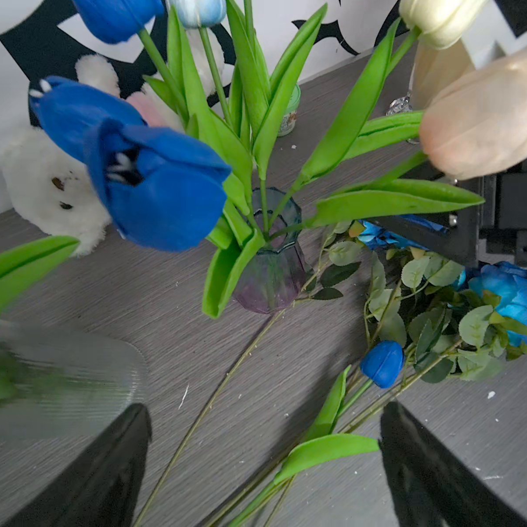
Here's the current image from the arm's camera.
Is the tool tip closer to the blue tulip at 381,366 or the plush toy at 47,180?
the blue tulip

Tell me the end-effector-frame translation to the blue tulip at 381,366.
right by 11.9 centimetres, down by 13.4 centimetres, forward by 14.7 centimetres

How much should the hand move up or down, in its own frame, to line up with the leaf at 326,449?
down by 18.3 centimetres

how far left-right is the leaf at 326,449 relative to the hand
right by 6.1 centimetres

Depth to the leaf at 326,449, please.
approximately 27.0 centimetres

